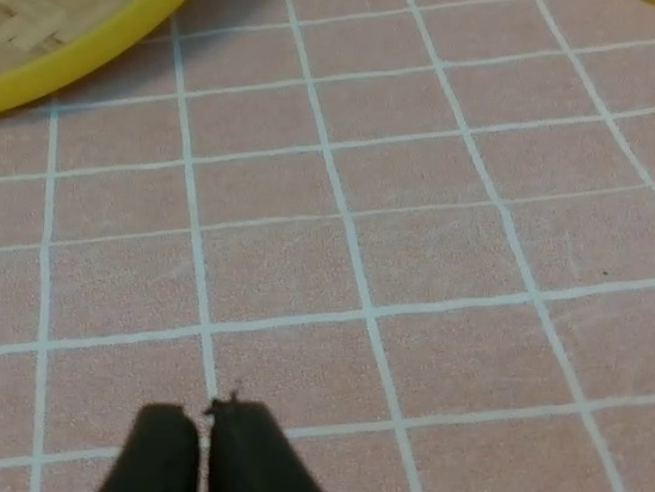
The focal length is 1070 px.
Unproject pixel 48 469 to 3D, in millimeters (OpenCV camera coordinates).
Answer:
(-71, 57, 270)

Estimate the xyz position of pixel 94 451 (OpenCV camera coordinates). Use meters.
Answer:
(-0.060, 0.053, 0.274)

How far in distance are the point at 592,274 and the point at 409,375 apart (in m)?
0.068

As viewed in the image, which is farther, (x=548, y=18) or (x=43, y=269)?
(x=548, y=18)

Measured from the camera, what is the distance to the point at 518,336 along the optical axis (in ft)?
1.018

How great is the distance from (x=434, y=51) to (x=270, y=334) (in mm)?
155

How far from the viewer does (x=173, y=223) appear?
1.108ft

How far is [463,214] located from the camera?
0.345 meters

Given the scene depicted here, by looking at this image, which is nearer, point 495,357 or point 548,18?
point 495,357

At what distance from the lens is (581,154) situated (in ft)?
1.207

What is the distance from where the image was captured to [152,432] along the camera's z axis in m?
0.105

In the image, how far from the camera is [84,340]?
301 millimetres

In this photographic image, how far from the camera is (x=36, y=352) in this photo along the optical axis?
29.7 centimetres

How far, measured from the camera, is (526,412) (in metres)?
0.291

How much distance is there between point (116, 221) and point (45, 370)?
6.3 cm

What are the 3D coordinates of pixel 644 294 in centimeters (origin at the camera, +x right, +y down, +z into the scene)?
(8.9, 1.4, 32.3)

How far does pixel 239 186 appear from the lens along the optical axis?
0.351 meters

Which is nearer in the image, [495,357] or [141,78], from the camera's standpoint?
[495,357]

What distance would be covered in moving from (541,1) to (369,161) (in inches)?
4.83

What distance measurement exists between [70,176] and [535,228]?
0.149m

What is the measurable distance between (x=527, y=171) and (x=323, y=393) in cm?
11.5
